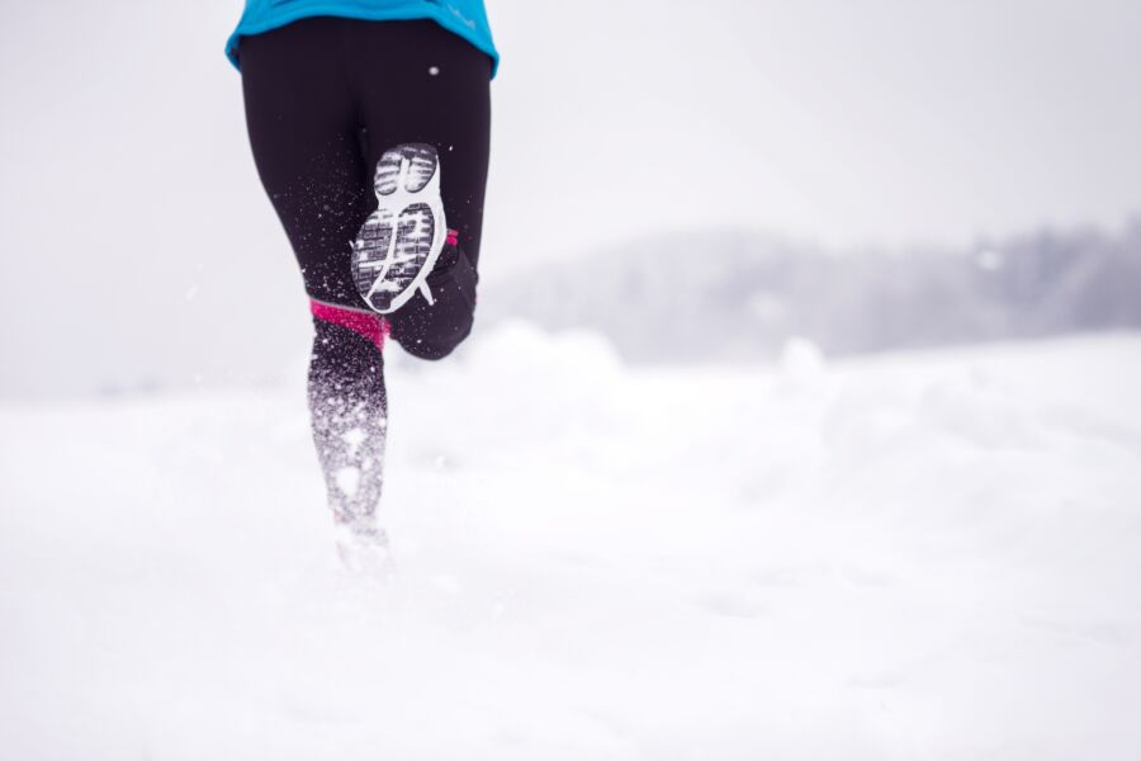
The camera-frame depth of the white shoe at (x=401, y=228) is 1.28 meters.
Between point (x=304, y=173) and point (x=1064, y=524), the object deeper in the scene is point (x=1064, y=524).
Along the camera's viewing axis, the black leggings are 1.36 meters out.
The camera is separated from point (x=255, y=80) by 1.39 meters.
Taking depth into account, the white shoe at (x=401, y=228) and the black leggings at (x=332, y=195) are 0.16 meters apart.
